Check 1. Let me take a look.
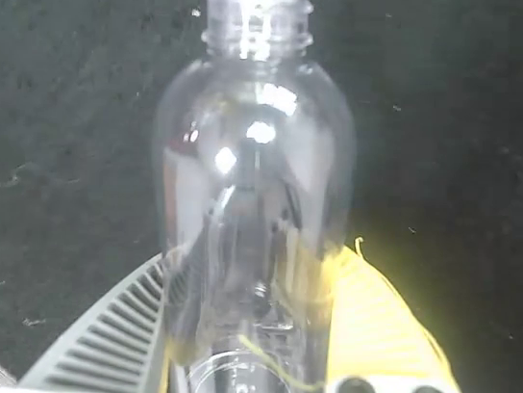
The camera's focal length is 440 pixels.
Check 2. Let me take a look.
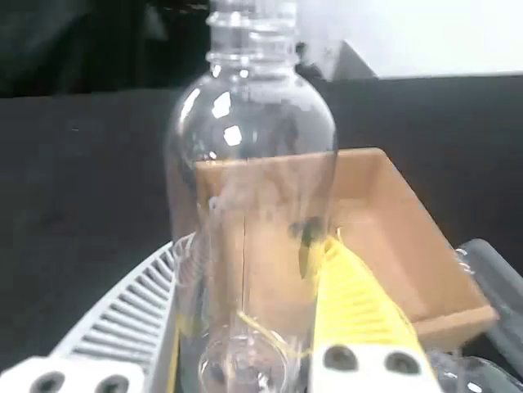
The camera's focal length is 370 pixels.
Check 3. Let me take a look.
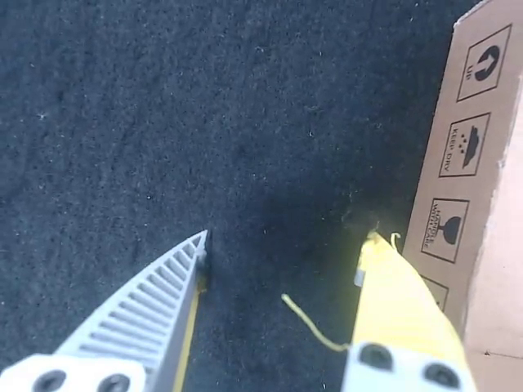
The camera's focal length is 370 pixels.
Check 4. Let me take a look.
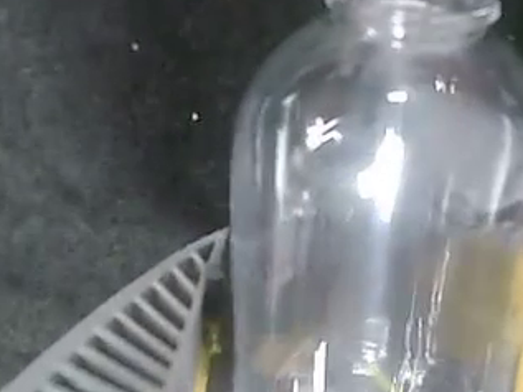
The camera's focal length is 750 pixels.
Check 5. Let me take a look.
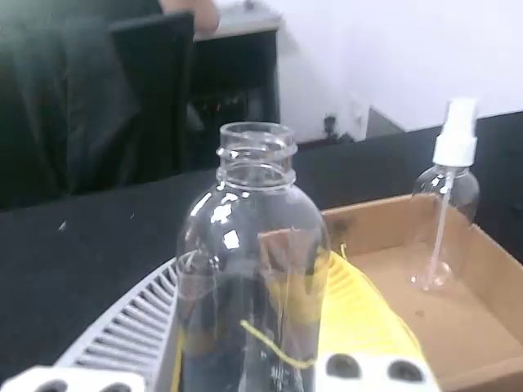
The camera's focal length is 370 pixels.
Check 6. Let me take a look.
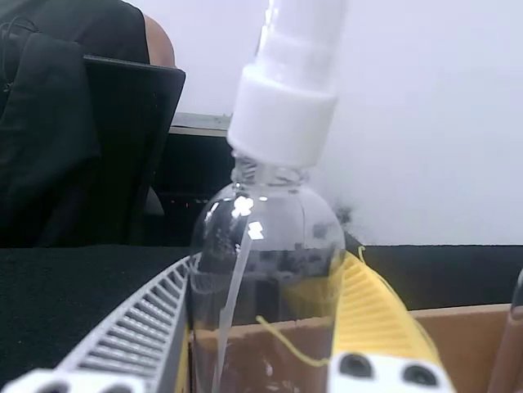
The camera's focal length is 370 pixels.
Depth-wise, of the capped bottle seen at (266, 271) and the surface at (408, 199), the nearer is the capped bottle seen at (266, 271).
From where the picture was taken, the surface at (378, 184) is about 104.6 centimeters away.
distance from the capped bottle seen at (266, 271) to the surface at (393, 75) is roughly 101.4 centimeters
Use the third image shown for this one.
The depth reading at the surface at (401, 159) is 16.6 centimeters.
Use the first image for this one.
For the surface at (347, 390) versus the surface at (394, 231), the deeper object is the surface at (394, 231).
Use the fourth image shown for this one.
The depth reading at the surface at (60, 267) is 12.9 centimeters.
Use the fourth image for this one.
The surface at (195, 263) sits 12.0 centimeters from the camera.
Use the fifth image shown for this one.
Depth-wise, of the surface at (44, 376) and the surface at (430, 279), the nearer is the surface at (44, 376).
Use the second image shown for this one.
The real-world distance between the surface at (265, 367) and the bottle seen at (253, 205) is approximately 4.6 centimeters.
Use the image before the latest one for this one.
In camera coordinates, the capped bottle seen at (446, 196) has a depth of 25.3 centimeters.
